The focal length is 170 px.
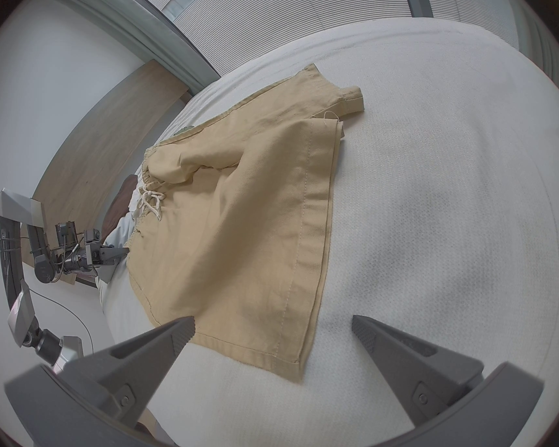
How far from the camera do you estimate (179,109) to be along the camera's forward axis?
3.244 feet

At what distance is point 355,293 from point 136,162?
1189 mm

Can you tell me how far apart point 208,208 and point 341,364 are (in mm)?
223

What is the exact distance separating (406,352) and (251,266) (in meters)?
0.121

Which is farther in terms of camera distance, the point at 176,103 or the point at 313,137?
the point at 176,103

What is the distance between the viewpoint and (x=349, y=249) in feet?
0.361

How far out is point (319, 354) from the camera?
87 millimetres

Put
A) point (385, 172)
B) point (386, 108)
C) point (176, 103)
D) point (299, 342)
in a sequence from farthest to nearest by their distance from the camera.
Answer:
point (176, 103) → point (386, 108) → point (385, 172) → point (299, 342)

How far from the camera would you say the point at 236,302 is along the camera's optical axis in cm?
13.5

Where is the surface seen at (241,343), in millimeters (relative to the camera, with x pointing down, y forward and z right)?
(96, 114, -30)

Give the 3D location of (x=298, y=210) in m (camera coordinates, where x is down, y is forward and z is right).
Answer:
(-0.011, 0.136, 0.016)

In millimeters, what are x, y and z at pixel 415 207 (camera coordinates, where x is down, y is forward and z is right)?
(-12, 96, 92)

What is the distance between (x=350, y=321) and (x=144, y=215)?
43.6cm

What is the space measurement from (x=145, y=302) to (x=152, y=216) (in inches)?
7.33

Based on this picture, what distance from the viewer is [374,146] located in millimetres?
133

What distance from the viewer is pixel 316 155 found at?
5.07 inches

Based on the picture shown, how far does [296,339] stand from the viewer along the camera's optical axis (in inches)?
3.80

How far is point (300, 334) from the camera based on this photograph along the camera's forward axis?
3.83 inches

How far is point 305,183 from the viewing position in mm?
135

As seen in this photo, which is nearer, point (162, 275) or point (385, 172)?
point (385, 172)

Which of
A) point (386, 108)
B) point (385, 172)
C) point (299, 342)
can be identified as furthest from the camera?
point (386, 108)

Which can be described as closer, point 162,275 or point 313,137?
point 313,137

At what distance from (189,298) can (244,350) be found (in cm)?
7.1
